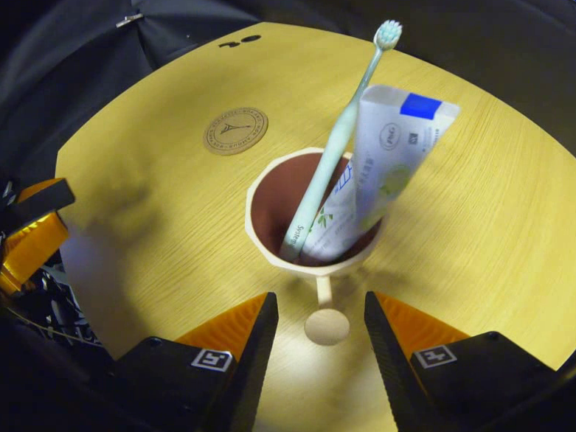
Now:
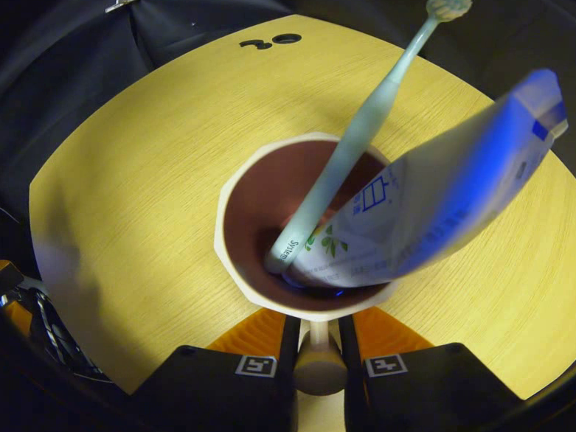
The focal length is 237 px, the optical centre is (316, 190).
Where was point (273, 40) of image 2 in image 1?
[241, 41]
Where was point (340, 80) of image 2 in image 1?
[277, 56]
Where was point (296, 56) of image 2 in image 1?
[254, 48]
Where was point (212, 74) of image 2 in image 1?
[198, 65]
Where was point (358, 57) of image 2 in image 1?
[295, 42]
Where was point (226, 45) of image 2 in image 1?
[210, 47]
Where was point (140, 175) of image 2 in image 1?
[147, 120]
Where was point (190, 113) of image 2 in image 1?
[182, 86]
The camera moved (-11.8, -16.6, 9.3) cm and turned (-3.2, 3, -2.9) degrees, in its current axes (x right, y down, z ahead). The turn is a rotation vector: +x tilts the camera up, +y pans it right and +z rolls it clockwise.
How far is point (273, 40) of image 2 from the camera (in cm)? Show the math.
Same point in image 1: (241, 41)
Lens distortion: too large to triangulate
Estimated depth ~ 35.7 cm
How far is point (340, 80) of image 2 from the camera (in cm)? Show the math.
Same point in image 1: (277, 56)
Lens distortion: too large to triangulate
Estimated depth ~ 29.4 cm
